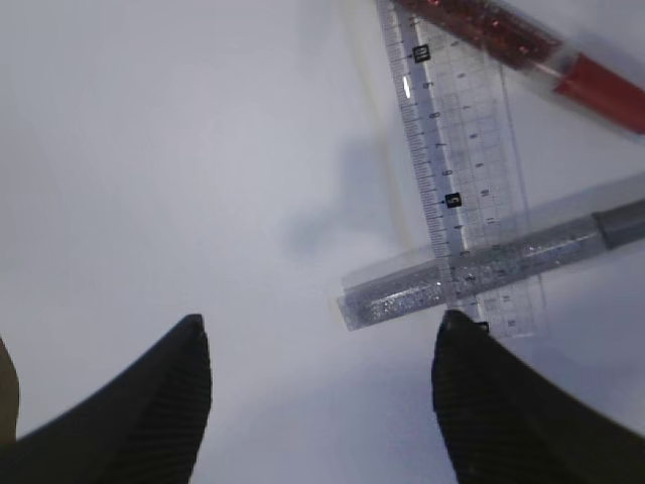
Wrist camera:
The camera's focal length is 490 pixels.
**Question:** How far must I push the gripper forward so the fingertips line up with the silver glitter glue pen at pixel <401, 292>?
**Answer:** 0.059 metres.

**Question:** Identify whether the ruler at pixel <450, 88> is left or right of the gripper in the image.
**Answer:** Right.

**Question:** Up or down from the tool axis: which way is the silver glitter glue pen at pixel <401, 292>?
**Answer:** Down.

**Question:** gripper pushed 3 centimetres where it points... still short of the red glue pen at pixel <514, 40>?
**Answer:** Yep.

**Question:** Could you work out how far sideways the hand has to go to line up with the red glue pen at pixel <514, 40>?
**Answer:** Right 0.063 metres.

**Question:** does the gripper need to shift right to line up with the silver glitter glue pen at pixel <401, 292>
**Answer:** Yep.

